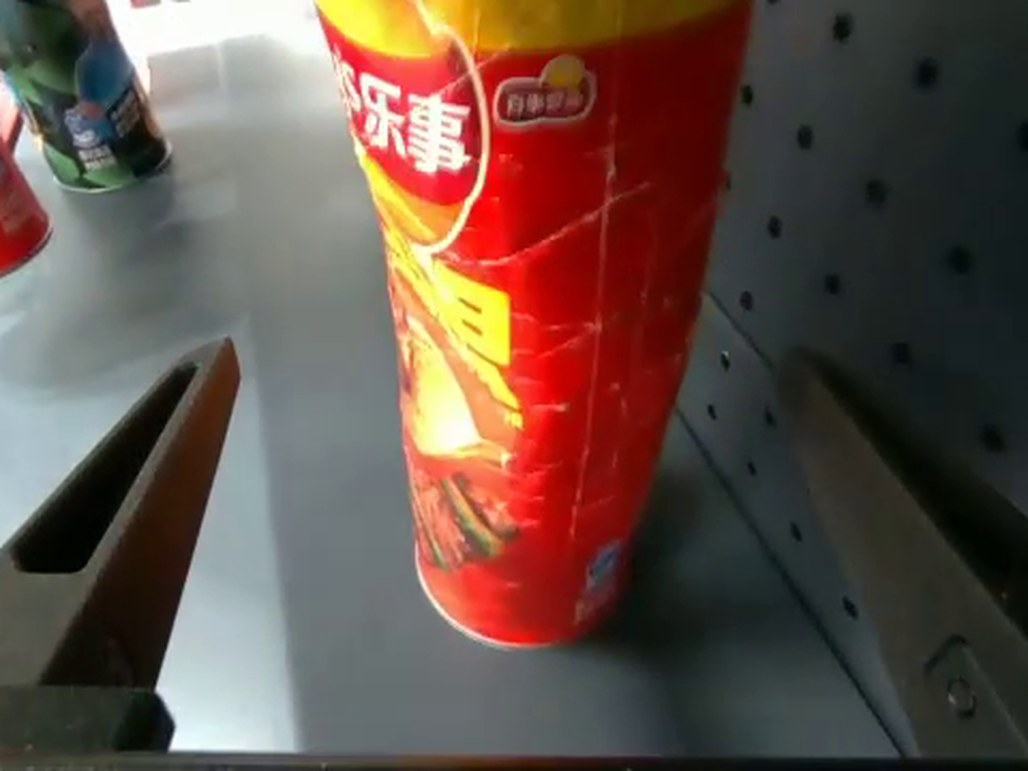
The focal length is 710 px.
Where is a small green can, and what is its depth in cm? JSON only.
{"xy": [91, 97], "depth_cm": 36.0}
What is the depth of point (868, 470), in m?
0.10
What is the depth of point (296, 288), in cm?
33.7
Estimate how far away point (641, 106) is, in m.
0.09
